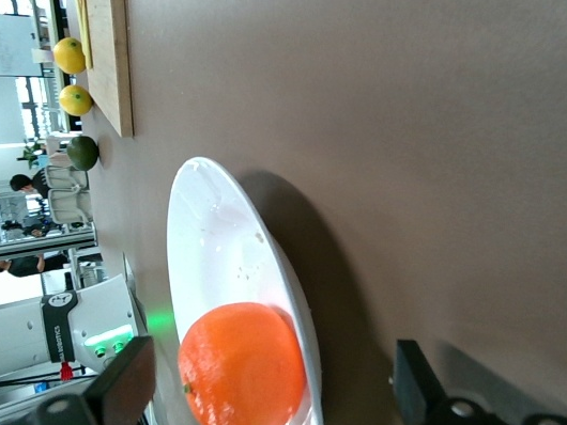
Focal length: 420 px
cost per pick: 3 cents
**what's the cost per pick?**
The cost per pick is 3 cents.

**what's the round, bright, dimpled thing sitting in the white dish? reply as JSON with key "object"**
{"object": "orange"}

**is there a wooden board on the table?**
Yes, there's a wooden board on the table.

**How far off is point [417, 323] from whoever took this picture?**
15.5 cm

**From where the camera is, is the orange at pixel [244, 373] the more distant one compared to the plate at pixel [223, 250]? Return a boolean.**
false

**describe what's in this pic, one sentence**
A sideways view of a brown tabletop with an orange in a white dish, more fruit and a wooden board further back, part of a robot arm, and people in the background.

**Need to know the nearer one: point [273, 287] or point [346, 325].**
point [346, 325]

**please estimate depth for point [500, 323]**
12.3 cm

